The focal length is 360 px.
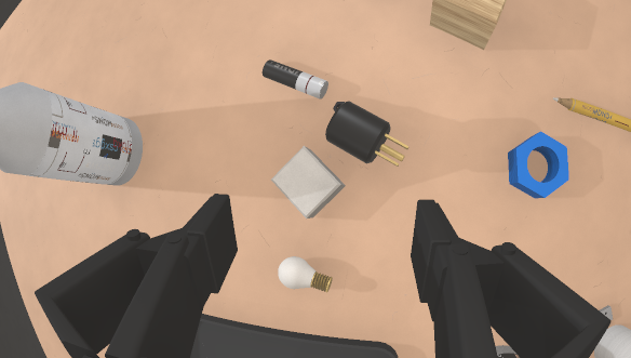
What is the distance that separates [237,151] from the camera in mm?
273

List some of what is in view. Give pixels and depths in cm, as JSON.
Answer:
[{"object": "tray", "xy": [290, 353], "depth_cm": 25.0}, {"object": "bulb", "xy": [301, 275], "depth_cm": 23.4}, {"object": "charger", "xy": [361, 134], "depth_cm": 21.9}, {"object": "block", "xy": [307, 183], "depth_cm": 23.5}, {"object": "nut", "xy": [552, 159], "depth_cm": 20.6}, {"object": "battery", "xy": [295, 79], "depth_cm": 25.0}]

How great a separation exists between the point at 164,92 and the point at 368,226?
0.690ft

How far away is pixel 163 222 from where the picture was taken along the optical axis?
286 millimetres

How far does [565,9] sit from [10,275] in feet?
7.070

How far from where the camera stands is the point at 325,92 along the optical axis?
0.843ft

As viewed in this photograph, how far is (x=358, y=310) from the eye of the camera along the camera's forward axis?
243 millimetres

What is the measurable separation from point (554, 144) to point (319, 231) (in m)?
0.175

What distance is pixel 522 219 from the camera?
219mm

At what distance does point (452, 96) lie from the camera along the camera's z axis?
0.775 feet

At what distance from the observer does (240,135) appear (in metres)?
0.273

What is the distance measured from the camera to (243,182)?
0.270 m

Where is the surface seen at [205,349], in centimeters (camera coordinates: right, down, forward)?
(-9.3, 14.3, 26.6)

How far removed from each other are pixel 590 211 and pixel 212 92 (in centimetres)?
31.2

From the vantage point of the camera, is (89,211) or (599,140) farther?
(89,211)

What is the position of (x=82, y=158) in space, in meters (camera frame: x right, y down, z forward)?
(-0.176, -0.012, 0.231)
